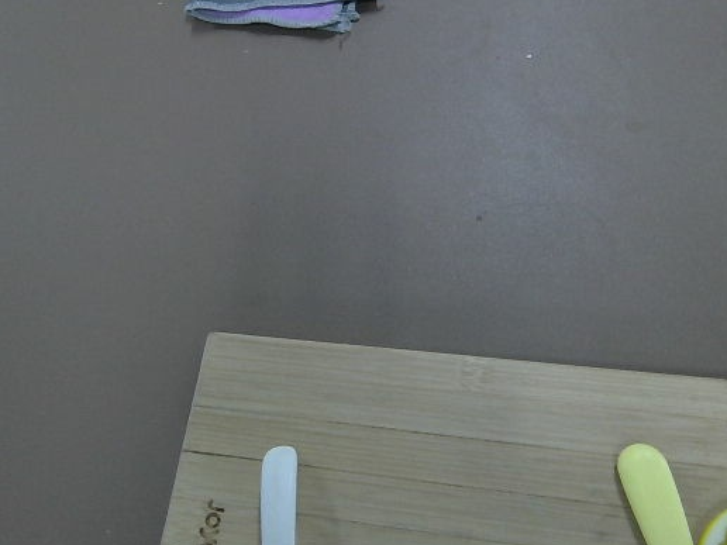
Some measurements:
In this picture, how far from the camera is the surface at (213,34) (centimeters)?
45.4
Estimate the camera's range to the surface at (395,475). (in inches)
12.4
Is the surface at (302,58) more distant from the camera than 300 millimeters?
yes
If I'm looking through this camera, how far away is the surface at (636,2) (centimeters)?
43.1
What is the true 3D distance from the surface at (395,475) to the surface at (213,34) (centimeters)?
32.3
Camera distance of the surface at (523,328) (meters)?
0.354
